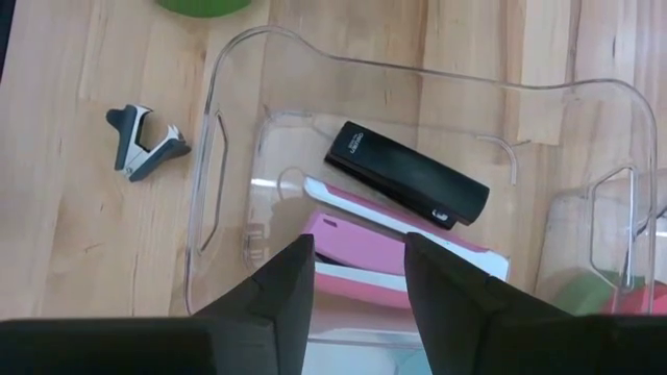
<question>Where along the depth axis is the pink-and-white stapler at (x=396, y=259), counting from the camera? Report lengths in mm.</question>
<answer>Around 248 millimetres</answer>
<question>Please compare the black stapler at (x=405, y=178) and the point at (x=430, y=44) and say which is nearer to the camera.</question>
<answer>The black stapler at (x=405, y=178)</answer>
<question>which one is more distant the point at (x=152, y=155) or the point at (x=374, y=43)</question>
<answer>The point at (x=374, y=43)</answer>
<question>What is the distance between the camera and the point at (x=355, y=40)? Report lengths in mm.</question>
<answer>Around 293 millimetres</answer>
